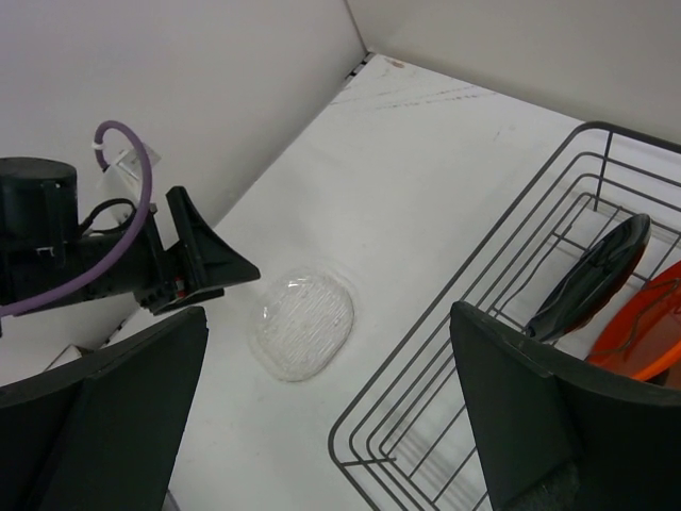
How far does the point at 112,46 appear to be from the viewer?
1.665ft

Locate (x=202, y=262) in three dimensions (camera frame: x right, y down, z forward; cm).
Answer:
(-12.9, 0.4, 38.7)

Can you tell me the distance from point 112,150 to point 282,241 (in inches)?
10.28

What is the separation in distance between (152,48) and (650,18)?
55.4 cm

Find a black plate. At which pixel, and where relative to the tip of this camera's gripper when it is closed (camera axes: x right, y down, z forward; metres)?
[591,277], offset (0.204, -0.004, 0.185)

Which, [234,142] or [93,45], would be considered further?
[234,142]

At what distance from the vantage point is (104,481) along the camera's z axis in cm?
8.5

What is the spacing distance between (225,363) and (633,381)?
548 mm

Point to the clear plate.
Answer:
[303, 325]

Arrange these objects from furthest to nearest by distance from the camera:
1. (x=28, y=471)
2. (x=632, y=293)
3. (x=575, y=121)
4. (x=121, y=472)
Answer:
(x=575, y=121)
(x=632, y=293)
(x=121, y=472)
(x=28, y=471)

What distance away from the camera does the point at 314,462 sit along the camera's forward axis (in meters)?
0.47

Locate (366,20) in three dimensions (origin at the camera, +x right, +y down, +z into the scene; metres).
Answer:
(0.039, -0.392, 0.689)

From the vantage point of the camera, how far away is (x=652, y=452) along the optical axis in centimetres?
5.3

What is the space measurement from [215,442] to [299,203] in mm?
349

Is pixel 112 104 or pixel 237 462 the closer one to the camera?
pixel 237 462

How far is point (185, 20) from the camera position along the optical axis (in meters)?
0.55

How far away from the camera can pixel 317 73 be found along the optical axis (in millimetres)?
727

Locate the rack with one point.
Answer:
[404,343]

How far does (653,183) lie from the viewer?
462 millimetres

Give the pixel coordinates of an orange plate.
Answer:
[644,325]

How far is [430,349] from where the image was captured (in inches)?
18.71
